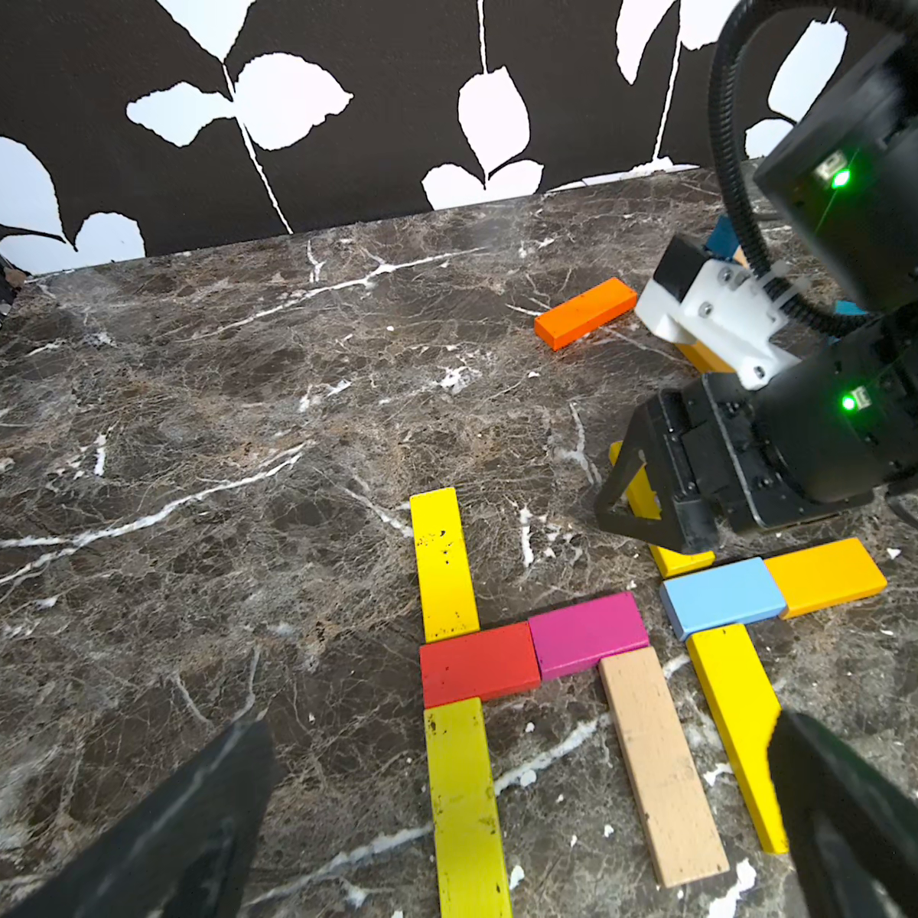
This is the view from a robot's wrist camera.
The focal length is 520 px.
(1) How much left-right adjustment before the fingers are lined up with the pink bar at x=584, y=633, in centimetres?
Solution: Right: 3.8 cm.
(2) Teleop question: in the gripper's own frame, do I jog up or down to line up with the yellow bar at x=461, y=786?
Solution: Down.
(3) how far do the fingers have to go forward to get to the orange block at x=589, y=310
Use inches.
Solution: About 14.6 in.
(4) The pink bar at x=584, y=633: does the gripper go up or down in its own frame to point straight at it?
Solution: Down.
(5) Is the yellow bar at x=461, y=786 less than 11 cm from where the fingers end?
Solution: No.
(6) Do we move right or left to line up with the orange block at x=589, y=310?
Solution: Right.
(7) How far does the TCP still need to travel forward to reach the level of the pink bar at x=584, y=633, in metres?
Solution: About 0.141 m.
